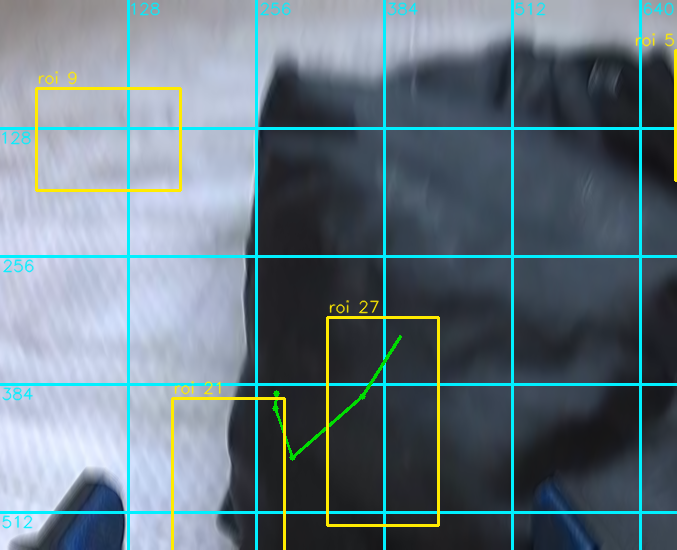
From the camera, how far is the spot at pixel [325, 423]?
5.7 inches
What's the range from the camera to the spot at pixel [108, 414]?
7.8 inches
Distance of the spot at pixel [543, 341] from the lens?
5.8 inches
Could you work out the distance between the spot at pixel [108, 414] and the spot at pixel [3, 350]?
2.6 inches
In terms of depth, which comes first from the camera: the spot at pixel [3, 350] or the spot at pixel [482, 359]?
The spot at pixel [482, 359]
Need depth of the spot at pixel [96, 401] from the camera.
8.0 inches
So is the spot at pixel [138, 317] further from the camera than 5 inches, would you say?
Yes
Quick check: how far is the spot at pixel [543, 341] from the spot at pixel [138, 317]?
6.2 inches
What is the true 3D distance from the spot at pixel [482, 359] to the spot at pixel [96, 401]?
5.6 inches
